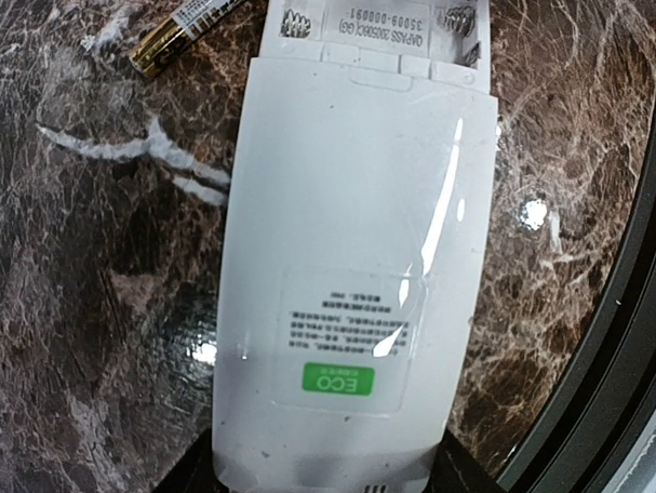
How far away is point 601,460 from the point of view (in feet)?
0.315

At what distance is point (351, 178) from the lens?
0.233 ft

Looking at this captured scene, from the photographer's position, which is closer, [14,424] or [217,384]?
[217,384]

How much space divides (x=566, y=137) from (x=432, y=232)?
0.057 meters

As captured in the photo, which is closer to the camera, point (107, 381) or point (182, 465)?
point (182, 465)

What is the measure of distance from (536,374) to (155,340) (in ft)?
0.362

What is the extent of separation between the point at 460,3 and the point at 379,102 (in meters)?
0.039

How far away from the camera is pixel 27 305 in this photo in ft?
0.306

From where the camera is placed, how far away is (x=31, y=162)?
0.293 feet

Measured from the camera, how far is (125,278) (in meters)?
0.092

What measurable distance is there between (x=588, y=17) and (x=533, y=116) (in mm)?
48

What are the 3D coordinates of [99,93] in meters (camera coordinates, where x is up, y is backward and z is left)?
(0.045, -0.088, 0.066)

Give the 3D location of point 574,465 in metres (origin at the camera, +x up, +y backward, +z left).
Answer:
(-0.077, -0.096, -0.089)

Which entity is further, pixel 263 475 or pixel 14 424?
pixel 14 424

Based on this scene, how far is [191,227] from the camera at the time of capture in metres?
0.091

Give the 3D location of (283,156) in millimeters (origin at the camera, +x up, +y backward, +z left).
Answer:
(18, -71, 9)

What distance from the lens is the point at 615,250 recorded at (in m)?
0.090

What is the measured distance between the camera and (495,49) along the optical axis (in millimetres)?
86

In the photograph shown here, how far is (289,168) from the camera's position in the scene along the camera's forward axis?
7.1 cm

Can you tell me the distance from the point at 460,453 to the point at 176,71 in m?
0.121

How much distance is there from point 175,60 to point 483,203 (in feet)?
0.282
